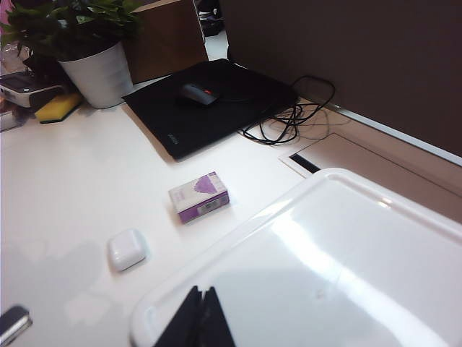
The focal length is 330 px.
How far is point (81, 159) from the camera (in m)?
0.670
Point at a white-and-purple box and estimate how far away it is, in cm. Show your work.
Pixel: (204, 194)
Opposite edges: (174, 207), (224, 185)
Span in the image = sqrt((224 - 174)**2 + (207 - 185)**2) = 55 px
True span ~ 7.4 cm
Distance = focal length * true span / span in the image = 330 * 7.4 / 55 = 44.4 cm
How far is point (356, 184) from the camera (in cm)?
21.8
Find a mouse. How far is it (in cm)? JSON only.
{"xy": [191, 92], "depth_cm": 69.6}
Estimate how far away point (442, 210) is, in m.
0.380
